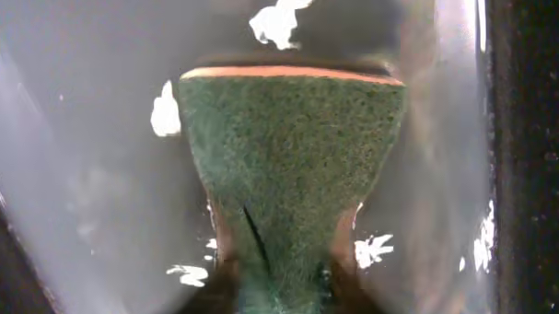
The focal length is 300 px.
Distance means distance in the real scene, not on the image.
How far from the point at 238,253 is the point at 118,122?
0.057 meters

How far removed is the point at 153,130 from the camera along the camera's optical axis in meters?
0.097

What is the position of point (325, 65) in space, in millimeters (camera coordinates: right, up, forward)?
(14, 27, 89)

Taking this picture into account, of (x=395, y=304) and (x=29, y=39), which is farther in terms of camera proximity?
(x=395, y=304)

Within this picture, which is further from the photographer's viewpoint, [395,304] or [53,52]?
[395,304]

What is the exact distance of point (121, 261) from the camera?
0.112 metres

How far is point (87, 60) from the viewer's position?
0.090 m

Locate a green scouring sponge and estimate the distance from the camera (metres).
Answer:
[287, 169], 0.078 metres

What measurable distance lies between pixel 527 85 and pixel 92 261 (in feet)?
0.502

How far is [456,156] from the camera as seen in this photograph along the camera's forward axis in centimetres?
9.7

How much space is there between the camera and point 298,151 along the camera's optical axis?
0.077 meters

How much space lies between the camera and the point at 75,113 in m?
0.095

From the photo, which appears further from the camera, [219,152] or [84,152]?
[84,152]

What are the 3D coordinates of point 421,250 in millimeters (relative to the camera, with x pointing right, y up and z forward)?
(52, -34, 109)

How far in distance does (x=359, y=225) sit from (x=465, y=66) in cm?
6.0

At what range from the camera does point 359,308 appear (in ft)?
0.206

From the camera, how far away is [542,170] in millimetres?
82
